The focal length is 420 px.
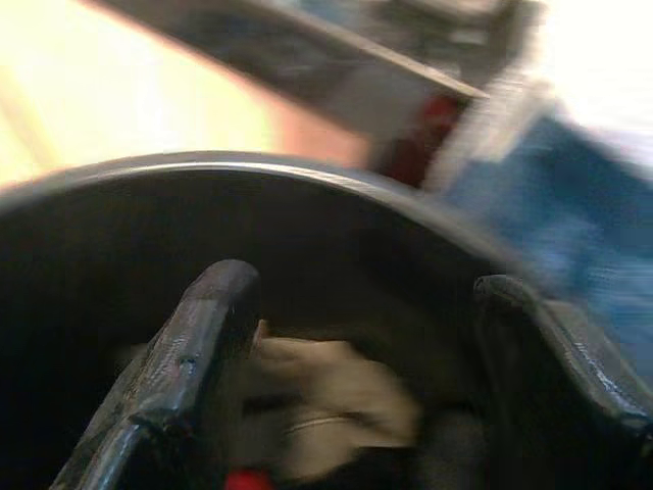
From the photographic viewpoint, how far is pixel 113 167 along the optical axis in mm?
161

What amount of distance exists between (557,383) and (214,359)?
0.056 metres

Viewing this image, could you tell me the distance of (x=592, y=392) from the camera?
61mm

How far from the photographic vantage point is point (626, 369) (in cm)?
6.3

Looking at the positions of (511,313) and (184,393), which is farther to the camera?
(511,313)

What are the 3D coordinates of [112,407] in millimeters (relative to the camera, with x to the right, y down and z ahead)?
(-31, 23, 59)

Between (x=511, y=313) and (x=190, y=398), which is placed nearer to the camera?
(x=190, y=398)

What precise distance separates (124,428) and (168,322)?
0.019 meters

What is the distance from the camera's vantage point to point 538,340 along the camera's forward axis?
0.073 meters

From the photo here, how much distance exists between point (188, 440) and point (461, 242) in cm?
11.1

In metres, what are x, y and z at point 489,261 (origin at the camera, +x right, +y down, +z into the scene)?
(0.050, 0.005, 0.131)

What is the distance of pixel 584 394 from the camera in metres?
0.062

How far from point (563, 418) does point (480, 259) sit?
0.075m

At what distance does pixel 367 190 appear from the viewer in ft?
0.519

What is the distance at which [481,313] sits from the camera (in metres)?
0.101

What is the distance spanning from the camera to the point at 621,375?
6.2 cm

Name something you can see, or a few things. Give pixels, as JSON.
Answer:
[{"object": "pale crumpled cloth", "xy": [337, 403]}]

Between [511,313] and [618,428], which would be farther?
[511,313]
